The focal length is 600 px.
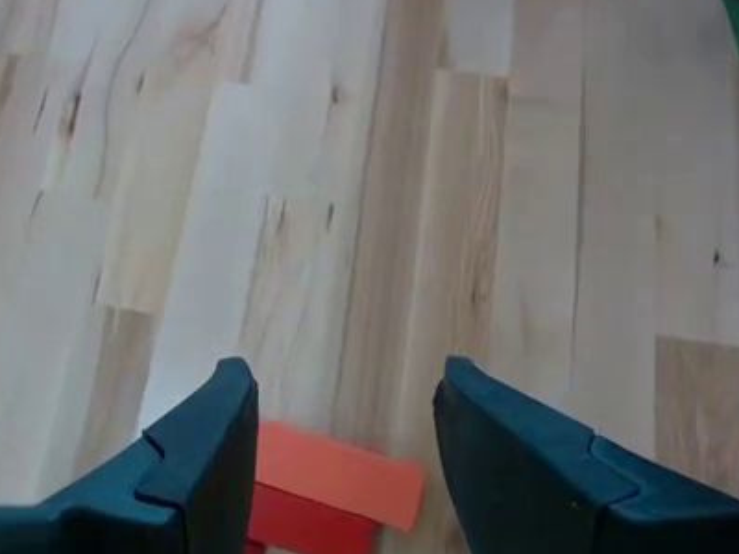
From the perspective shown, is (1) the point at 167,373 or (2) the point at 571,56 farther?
(2) the point at 571,56

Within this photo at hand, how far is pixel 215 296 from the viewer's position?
31.6 cm

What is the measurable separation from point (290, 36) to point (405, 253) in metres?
0.156

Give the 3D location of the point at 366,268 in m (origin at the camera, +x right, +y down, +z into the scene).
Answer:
(-0.003, -0.004, 0.330)

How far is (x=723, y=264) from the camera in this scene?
353mm

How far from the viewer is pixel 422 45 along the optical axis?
1.230ft

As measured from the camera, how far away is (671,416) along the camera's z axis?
0.325m

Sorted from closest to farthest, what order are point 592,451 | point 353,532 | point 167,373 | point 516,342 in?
point 592,451
point 353,532
point 167,373
point 516,342

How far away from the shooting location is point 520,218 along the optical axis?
34.8 centimetres

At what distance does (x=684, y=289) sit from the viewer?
0.347 meters

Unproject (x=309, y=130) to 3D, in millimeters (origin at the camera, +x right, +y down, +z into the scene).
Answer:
(-36, -86, 350)

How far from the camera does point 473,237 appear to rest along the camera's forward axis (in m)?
0.342

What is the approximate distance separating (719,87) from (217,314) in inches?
12.83

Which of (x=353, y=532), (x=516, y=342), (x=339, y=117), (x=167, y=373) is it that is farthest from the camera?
(x=339, y=117)

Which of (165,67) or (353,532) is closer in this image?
(353,532)

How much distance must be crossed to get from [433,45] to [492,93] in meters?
0.047

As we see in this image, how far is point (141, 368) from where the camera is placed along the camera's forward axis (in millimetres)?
300

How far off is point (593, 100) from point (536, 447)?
13.62 inches

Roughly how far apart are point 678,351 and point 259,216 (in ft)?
0.769

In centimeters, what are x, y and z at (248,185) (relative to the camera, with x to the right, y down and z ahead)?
(-7.0, -5.2, 33.6)

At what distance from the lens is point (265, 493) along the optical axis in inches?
10.84

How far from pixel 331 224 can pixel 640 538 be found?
288mm
